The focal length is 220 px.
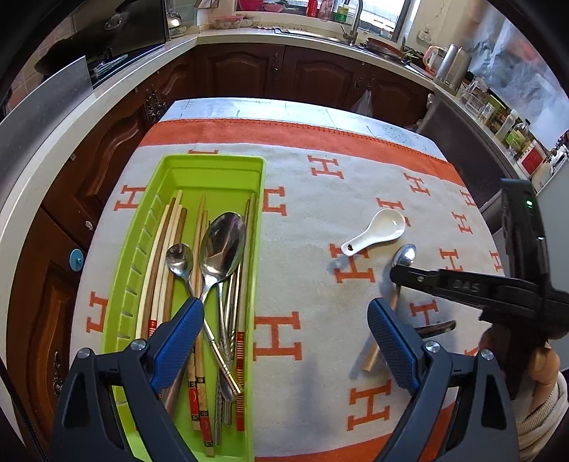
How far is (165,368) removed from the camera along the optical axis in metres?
0.07

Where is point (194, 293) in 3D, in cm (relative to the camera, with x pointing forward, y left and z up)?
(17.6, 7.8, -4.5)

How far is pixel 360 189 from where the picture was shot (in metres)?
0.28

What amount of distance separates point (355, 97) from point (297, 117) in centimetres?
67.0

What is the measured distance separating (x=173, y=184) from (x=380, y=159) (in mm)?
327

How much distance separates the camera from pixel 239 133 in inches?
12.29

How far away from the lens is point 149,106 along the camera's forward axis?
399mm

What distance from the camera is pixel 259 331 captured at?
17.9 cm

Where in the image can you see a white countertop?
[107, 95]

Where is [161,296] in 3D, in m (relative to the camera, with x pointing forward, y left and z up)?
(0.171, 0.109, -0.050)

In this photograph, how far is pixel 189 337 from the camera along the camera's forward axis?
0.304 ft

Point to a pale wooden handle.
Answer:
(371, 359)

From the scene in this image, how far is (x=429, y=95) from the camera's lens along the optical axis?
70.6 cm

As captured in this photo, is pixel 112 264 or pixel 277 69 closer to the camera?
pixel 112 264

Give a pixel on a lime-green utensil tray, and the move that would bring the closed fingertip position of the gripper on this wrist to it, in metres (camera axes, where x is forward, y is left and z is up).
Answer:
[164, 170], offset (0.078, 0.131, 0.113)

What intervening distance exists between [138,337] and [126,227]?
128 mm

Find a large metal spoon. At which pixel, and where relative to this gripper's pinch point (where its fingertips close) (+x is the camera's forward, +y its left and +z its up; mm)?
(222, 242), offset (54, 52, 34)

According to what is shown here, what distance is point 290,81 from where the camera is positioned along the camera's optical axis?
0.74 m

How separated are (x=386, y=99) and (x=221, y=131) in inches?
35.50

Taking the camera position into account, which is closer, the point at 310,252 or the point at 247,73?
the point at 310,252

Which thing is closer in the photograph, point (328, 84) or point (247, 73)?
point (247, 73)
